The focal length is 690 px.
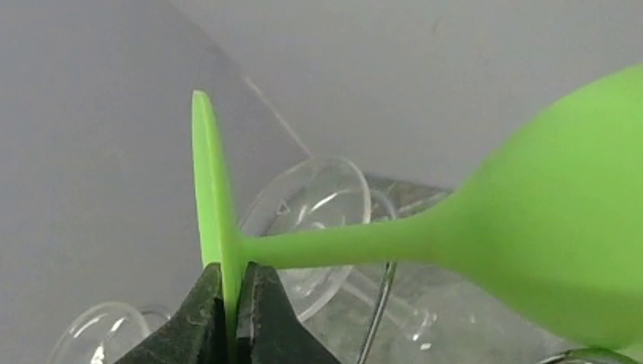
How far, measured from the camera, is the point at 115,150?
26.59 inches

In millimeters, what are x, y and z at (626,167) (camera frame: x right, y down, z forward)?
(65, -3, 152)

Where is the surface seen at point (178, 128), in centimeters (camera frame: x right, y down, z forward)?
(-15.3, -5.7, 72.0)

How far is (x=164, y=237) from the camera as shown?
0.72 metres

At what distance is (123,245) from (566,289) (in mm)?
603

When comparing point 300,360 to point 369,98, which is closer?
point 300,360

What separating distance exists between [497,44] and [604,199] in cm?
33.4

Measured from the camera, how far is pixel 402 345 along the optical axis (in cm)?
60.9

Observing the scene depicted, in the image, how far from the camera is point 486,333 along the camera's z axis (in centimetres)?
56.9

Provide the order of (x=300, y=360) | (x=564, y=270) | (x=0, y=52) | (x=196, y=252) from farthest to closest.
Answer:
1. (x=196, y=252)
2. (x=0, y=52)
3. (x=564, y=270)
4. (x=300, y=360)

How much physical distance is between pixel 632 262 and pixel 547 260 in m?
0.02

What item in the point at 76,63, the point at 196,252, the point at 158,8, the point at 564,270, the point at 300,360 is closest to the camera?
the point at 300,360

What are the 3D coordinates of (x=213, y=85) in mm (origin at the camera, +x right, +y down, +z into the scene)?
(-119, -105, 741)

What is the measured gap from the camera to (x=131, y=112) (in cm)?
68.2

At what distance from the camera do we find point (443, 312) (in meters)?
0.60

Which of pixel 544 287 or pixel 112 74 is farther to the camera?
pixel 112 74

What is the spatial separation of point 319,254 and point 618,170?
0.07 meters

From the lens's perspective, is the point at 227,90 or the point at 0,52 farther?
the point at 227,90

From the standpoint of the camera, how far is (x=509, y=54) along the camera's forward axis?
468 mm

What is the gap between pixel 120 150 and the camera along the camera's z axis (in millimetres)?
679

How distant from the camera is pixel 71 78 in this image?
636 millimetres

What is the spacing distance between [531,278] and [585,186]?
23mm

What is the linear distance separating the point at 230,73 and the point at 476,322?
373 mm
